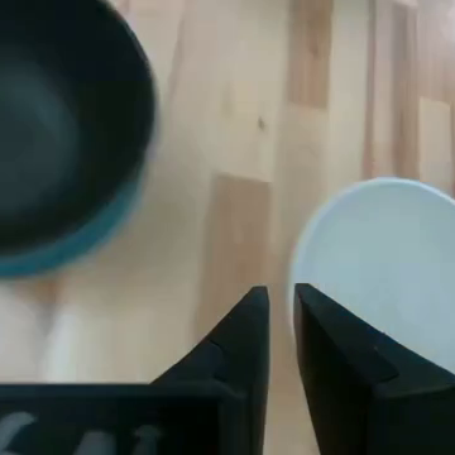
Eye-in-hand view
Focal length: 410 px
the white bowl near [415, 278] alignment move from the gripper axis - Right 11.8 cm / down 8.1 cm.
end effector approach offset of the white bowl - 17.7 cm.
